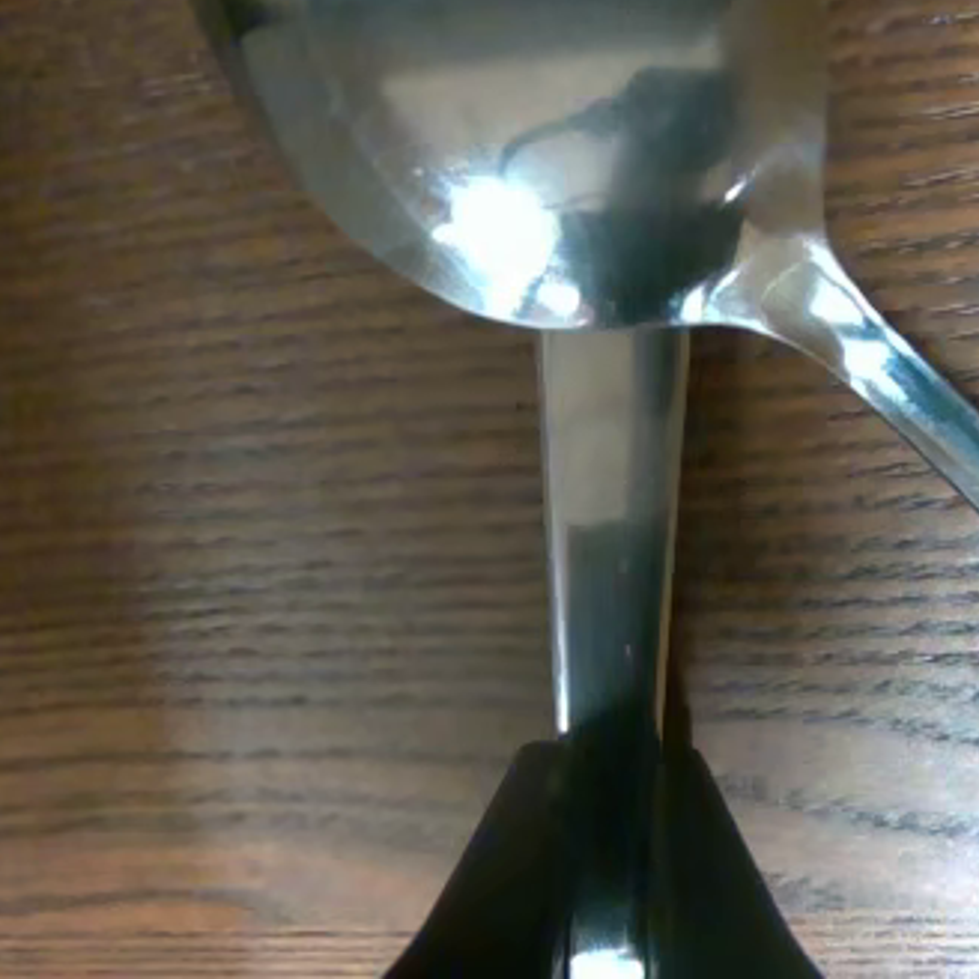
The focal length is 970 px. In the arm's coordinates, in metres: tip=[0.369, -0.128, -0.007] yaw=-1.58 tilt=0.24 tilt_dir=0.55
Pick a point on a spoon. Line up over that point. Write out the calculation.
Spoon: pixel (488, 52)
Spot straight below the gripper: (602, 787)
Offset right in the picture ≈ -0.010 m
Offset up in the picture ≈ 0.069 m
Picture right, in the arm's axes = (cos(yaw), sin(yaw)) = (cos(-1.58), sin(-1.58)) = (-0.009, -1.000)
Picture up, in the arm's axes = (-sin(yaw), cos(yaw)) = (1.000, -0.009)
Move = offset right × picture right + offset up × picture up = -0.010 × (-0.009, -1.000) + 0.069 × (1.000, -0.009) = (0.069, 0.009) m
New position = tip + move = (0.369, -0.128) + (0.069, 0.009) = (0.438, -0.119) m
Length of the move = √(0.069² + 0.009²) = 0.070 m
Lined up to begin with (within 0.02 m)? 0.070 ≥ 0.02, so no
